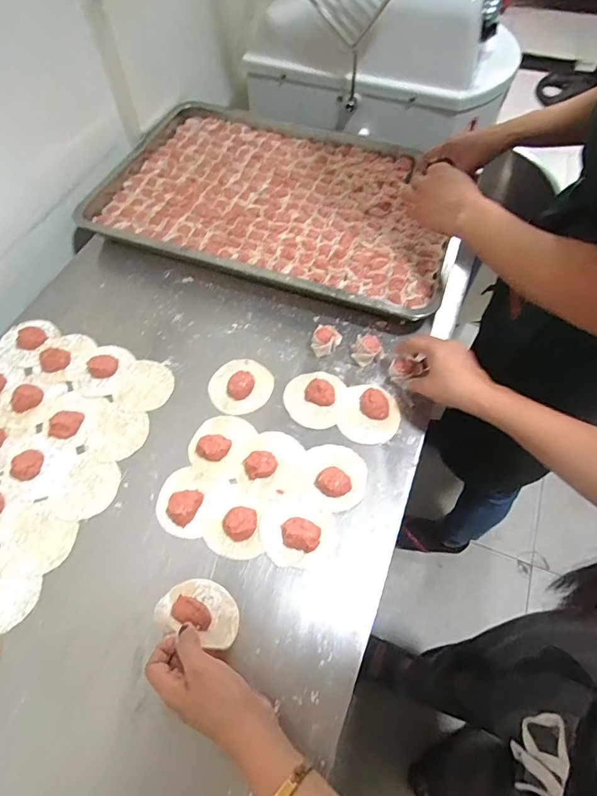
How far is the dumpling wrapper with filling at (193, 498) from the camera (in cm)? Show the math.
Edges: (206, 475), (171, 535)
Real span: about 7.9 cm
Span in pixels = sqrt((206 - 171)^2 + (535 - 475)^2) = 69 px
Focal length: about 440 px
Depth = focal length * real span / span in pixels = 440 * 7.9 / 69 = 50.4 cm
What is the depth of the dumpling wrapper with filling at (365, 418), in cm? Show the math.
Edges: (337, 417), (401, 417)
Real span: about 8.0 cm
Span in pixels = 401 - 337 = 64 px
Depth = focal length * real span / span in pixels = 440 * 8.0 / 64 = 55.0 cm
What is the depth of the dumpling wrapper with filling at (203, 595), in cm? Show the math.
Edges: (154, 615), (239, 615)
Real span: about 8.4 cm
Span in pixels = 239 - 154 = 85 px
Depth = focal length * real span / span in pixels = 440 * 8.4 / 85 = 43.5 cm
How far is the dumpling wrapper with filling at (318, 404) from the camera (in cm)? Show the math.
Edges: (282, 401), (342, 401)
Real span: about 7.7 cm
Span in pixels = 342 - 282 = 60 px
Depth = focal length * real span / span in pixels = 440 * 7.7 / 60 = 56.5 cm
